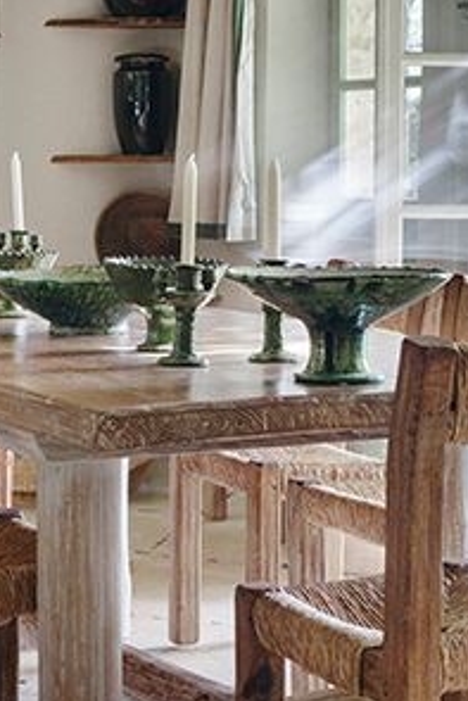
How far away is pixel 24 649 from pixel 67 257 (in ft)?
10.1

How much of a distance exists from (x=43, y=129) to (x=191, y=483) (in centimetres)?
303

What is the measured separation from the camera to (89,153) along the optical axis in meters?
7.03

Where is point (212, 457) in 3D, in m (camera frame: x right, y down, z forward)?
(-0.05, 0.22, 3.99)

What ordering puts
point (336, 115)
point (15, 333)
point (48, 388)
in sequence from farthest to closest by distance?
point (336, 115)
point (15, 333)
point (48, 388)

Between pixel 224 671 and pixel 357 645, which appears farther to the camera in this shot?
pixel 224 671

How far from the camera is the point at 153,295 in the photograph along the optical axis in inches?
121

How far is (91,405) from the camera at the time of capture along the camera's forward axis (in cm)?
251

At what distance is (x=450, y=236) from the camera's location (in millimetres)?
5084

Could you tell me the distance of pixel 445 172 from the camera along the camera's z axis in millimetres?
5047

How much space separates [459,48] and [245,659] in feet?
8.98

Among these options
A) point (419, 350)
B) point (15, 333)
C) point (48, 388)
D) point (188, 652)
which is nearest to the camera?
point (419, 350)

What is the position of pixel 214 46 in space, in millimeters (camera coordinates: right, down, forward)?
(-64, -1051, 6467)

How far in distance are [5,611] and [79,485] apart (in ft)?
0.93

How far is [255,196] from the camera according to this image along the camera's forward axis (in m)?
6.53

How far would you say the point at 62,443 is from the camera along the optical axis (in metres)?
2.57

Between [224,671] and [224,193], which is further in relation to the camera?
[224,193]

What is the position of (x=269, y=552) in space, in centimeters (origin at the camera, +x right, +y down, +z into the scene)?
(7, 41, 389)

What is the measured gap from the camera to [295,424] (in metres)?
2.60

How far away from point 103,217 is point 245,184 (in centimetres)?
78

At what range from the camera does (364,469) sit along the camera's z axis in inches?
149

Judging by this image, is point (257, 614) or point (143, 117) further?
point (143, 117)

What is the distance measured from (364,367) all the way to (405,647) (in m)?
0.58
